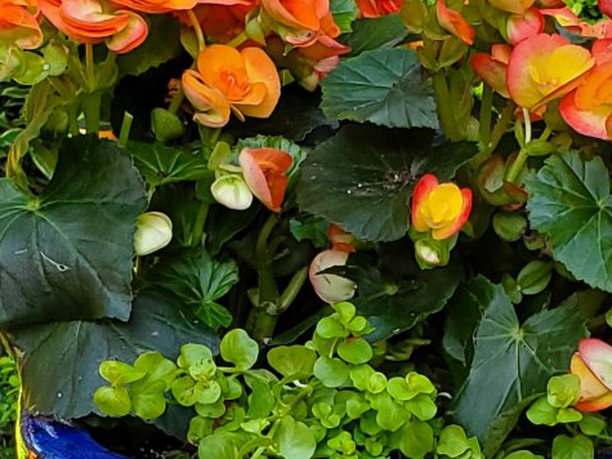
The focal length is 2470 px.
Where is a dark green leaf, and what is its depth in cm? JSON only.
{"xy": [94, 343], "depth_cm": 118.9}
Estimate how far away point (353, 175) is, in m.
1.19
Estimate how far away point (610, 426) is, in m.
1.18
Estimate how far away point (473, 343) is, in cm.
117.5
